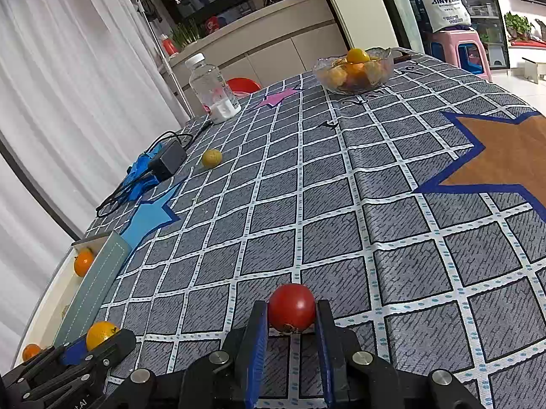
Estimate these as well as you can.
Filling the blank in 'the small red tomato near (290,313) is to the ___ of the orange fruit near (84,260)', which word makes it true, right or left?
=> right
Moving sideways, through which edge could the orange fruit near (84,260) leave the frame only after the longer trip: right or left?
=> right
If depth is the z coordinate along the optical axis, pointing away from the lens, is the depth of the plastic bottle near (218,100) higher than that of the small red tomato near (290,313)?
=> yes
